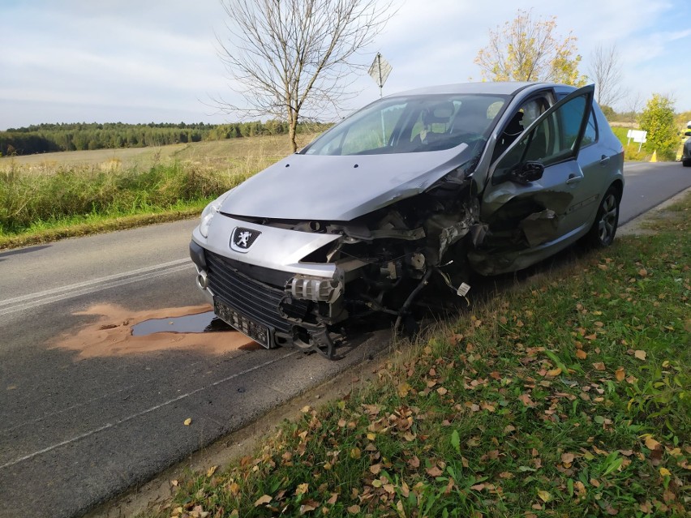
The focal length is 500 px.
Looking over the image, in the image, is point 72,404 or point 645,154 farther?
point 645,154

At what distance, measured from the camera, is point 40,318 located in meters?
4.60

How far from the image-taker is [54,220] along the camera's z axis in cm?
918

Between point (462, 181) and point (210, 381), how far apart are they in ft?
7.28

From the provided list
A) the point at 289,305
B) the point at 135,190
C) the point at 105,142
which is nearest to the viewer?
the point at 289,305

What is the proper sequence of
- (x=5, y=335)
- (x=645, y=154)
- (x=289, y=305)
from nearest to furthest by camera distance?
(x=289, y=305) → (x=5, y=335) → (x=645, y=154)

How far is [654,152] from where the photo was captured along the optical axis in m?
37.8

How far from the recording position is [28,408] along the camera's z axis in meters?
3.11

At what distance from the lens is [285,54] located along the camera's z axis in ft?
43.9

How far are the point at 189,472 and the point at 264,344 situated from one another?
101 cm

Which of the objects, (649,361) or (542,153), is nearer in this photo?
(649,361)

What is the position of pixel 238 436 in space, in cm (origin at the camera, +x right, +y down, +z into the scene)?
(-60, 101, 281)

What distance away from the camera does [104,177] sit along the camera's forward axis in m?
10.5

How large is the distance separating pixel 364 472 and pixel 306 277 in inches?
45.3

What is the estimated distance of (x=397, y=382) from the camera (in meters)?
3.10

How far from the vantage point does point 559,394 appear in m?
2.89

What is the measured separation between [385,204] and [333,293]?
667 millimetres

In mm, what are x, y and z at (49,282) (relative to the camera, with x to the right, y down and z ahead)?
(-3414, 272, 5730)

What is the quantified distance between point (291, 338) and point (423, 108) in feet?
8.71

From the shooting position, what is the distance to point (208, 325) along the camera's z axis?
4340 mm

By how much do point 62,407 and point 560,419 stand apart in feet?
9.73

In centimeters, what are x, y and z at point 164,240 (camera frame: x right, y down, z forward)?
(-287, -30, 786)

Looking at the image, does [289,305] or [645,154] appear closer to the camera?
[289,305]
